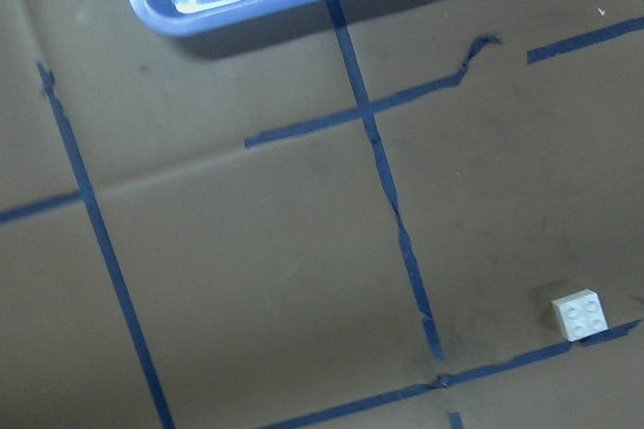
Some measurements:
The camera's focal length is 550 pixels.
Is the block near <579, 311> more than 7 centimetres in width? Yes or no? No
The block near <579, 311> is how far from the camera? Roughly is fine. The camera is 44 centimetres from the block near <579, 311>.
